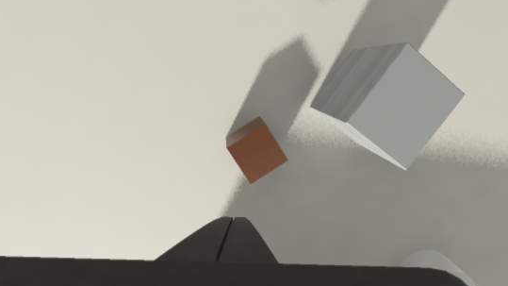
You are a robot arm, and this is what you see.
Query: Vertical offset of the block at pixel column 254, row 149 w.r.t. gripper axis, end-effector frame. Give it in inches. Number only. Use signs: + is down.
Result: -1.0
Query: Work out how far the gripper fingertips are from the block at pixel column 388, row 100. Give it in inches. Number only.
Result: 3.2
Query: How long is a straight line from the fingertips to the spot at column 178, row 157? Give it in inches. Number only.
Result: 2.4
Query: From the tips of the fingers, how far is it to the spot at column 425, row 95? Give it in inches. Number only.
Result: 3.8
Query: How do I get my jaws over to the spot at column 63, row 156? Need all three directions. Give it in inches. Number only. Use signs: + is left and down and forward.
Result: (3.8, -0.8, 1.5)
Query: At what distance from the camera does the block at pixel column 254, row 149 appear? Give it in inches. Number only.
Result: 5.8
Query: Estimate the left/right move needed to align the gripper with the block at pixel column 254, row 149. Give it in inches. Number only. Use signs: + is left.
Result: -0.3
